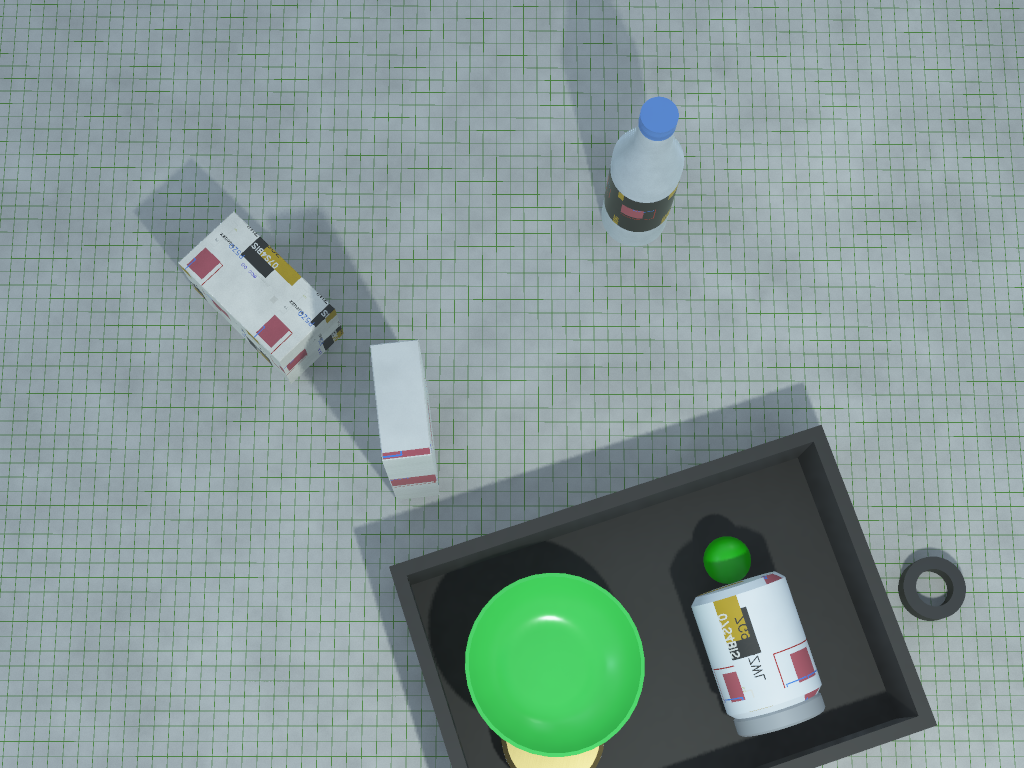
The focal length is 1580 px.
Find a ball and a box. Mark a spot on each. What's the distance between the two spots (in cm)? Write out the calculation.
Ball: at (727, 560), depth ≈ 131.4 cm
Box: at (404, 419), depth ≈ 120.9 cm
Difference in the image plane ≈ 28.8 cm
Depth difference = 131.4 − 120.9 = 10.5 cm
Straight-line distance = √(difference in the image plane² + depth difference²) = √(28.8² + 10.5²) = 30.7 cm
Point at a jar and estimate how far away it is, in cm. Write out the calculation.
Pixel: (759, 654)
Edges: (735, 583), (784, 727)
Apparent size = √((784 − 735)² + (727 − 583)²) = 152 px
Actual size ≈ 11.9 cm
Depth = focal length × actual size / apparent size = 1580 × 11.9 / 152 = 123.7 cm
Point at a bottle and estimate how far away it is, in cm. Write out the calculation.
Pixel: (644, 176)
Edges: (611, 161), (678, 181)
Apparent size = √((678 − 611)² + (181 − 161)²) = 70 px
Actual size ≈ 5.8 cm
Depth = focal length × actual size / apparent size = 1580 × 5.8 / 70 = 130.9 cm
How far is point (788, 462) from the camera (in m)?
1.391
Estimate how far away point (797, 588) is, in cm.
136.6
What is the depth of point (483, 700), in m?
1.272
